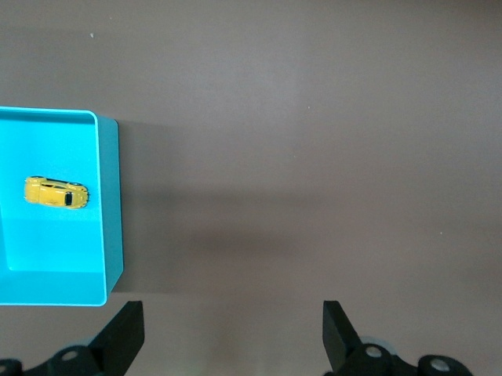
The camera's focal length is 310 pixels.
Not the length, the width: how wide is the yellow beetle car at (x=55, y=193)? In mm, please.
48 mm
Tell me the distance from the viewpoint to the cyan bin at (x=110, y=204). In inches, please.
20.5 in
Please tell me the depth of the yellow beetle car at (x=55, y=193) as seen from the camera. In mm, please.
521 mm
